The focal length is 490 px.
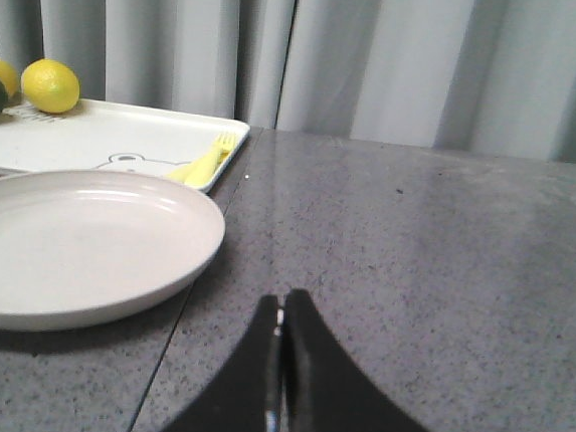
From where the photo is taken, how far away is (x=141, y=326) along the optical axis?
0.925 feet

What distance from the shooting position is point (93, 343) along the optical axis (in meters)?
0.266

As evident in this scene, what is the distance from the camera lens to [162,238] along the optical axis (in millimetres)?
367

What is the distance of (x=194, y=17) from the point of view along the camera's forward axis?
65.7cm

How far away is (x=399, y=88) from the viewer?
0.690 m

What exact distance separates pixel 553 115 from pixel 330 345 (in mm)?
719

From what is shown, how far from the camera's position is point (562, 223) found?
49.6 centimetres

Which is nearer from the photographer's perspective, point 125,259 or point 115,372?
point 115,372

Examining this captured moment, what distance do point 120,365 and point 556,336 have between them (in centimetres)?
26.2

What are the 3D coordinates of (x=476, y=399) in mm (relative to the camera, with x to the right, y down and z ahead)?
(97, 94, 262)

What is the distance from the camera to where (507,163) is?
2.219ft

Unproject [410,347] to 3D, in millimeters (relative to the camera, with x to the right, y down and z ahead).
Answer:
(71, 76, 293)

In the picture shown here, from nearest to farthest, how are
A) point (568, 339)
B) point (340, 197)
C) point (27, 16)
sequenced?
point (568, 339) → point (340, 197) → point (27, 16)

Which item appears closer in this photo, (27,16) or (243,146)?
(243,146)

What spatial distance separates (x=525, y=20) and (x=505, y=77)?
0.246 ft

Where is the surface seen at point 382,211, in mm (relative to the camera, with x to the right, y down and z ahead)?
(90, -4, 474)

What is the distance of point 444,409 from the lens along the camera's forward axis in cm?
25.3

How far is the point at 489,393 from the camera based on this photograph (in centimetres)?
26.7

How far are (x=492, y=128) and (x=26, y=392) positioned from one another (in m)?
0.665

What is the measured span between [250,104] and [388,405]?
67.0 cm

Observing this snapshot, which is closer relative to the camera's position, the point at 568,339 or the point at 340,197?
the point at 568,339

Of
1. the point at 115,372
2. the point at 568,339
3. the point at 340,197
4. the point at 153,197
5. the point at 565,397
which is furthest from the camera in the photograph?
the point at 340,197

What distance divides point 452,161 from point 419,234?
0.837ft
